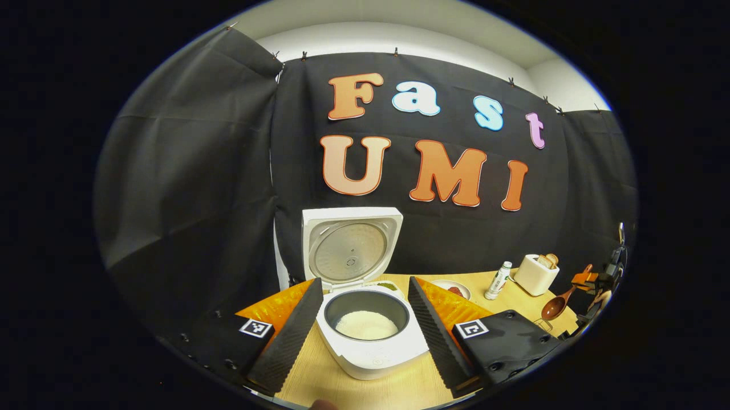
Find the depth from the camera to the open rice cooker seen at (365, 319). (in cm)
It's 43 cm away.
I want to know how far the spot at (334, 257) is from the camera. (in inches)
Around 15 in.
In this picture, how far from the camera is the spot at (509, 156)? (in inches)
27 in or so.
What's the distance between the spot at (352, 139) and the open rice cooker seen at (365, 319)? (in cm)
Straight line: 78 cm.
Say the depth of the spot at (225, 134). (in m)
Its depth is about 0.48 m.
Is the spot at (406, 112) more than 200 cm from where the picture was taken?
no
